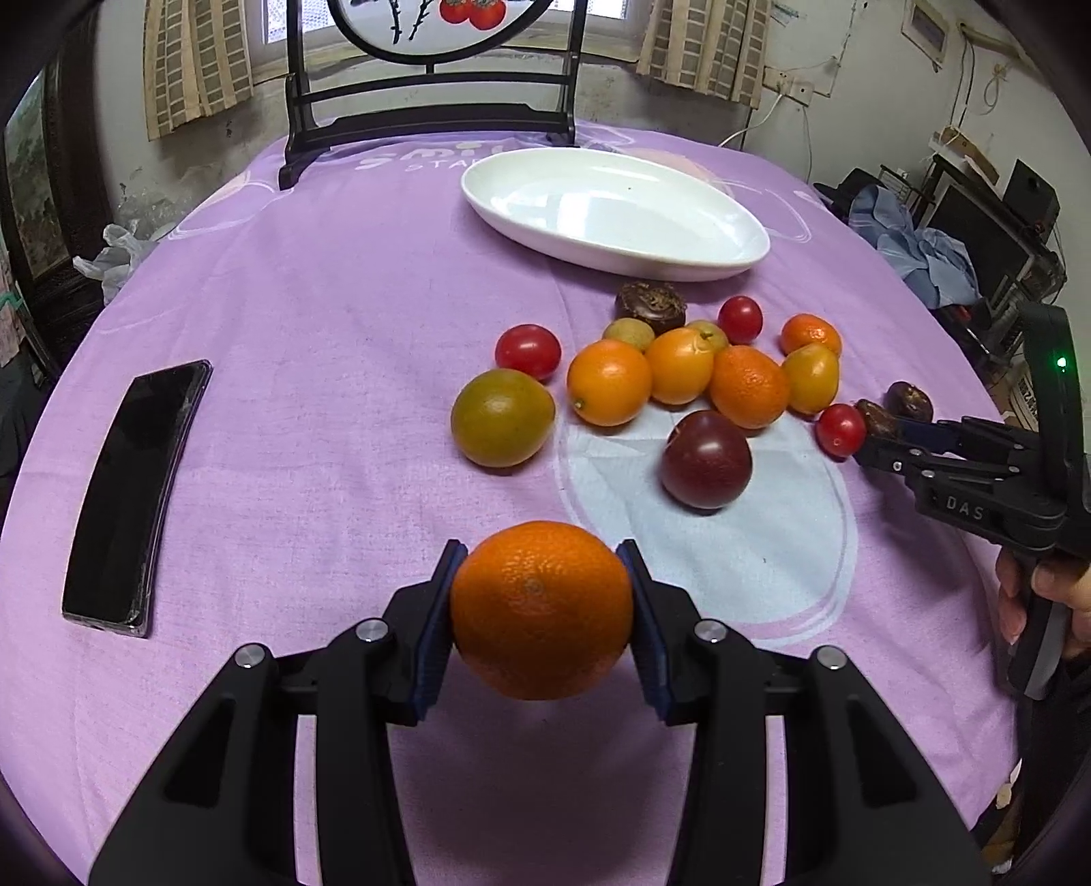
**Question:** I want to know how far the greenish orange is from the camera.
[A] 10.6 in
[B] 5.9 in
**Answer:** B

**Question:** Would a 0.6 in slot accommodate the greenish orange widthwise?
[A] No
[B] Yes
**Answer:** A

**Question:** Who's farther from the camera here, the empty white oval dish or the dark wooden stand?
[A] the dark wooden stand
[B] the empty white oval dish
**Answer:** A

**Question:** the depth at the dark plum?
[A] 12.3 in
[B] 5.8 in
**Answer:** B

